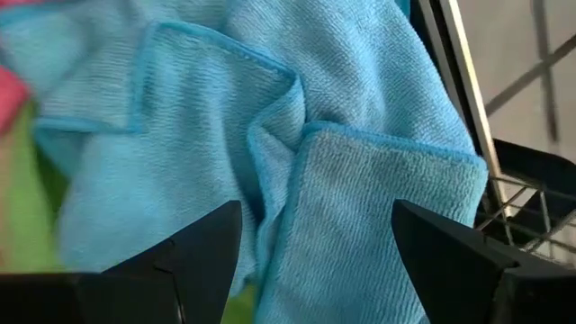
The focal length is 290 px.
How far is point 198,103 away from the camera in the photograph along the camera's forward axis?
125 mm

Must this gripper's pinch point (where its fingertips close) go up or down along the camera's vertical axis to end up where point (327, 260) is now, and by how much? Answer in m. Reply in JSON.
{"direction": "down", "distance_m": 0.029}

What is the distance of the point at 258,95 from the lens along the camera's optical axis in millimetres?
131

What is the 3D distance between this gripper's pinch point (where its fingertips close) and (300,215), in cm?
3.1

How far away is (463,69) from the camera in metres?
0.19

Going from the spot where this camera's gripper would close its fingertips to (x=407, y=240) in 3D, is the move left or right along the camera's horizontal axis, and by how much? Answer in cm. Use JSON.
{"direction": "right", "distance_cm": 2.6}

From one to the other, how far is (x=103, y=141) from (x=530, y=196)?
0.31 m

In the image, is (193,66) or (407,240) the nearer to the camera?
(407,240)

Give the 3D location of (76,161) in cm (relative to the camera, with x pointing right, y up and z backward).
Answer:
(-8.9, 0.0, -11.8)

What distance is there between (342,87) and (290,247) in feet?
0.26

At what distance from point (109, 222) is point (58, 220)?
0.070 ft

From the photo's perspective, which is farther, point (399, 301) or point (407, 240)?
point (399, 301)

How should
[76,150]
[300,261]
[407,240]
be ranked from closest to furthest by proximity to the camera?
[407,240] → [76,150] → [300,261]

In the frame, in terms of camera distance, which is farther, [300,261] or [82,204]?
[300,261]

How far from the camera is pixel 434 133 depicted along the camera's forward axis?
5.46 inches

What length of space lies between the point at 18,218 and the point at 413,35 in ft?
0.67

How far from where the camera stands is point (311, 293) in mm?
142

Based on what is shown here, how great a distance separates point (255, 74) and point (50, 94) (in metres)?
0.08

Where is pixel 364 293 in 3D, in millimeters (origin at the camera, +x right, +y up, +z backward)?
(33, -60, -132)

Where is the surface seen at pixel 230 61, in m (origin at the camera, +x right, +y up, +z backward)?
(-0.027, 0.044, -0.127)

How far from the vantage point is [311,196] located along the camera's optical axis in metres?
0.14

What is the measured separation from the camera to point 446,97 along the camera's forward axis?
0.490ft

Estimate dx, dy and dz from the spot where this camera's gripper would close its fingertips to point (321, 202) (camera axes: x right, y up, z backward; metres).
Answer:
(0.003, -0.001, -0.028)

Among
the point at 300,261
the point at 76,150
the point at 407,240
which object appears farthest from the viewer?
the point at 300,261

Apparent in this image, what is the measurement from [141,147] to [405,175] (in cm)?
11.6

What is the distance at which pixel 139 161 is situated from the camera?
0.12m

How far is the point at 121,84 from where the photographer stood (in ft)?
0.37
